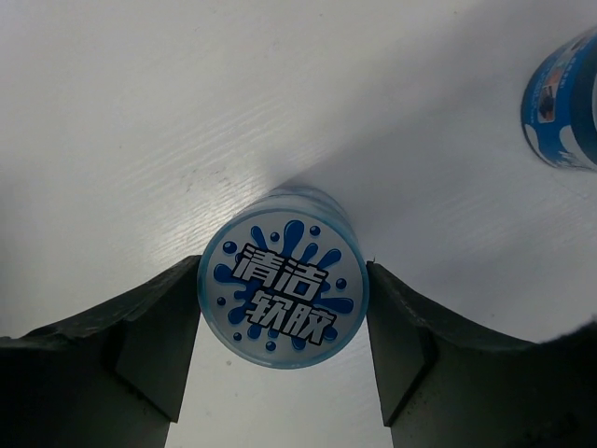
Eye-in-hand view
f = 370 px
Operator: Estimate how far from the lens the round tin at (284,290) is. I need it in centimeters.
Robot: Approx. 13.3 cm
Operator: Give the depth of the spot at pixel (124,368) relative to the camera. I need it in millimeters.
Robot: Approx. 80 mm
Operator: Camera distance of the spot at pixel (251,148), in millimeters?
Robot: Approx. 198 mm
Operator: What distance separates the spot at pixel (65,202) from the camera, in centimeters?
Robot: Approx. 21.6 cm
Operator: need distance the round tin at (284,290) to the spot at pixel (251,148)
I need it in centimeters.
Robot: Approx. 9.4 cm
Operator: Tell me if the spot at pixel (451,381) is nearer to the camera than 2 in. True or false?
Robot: False
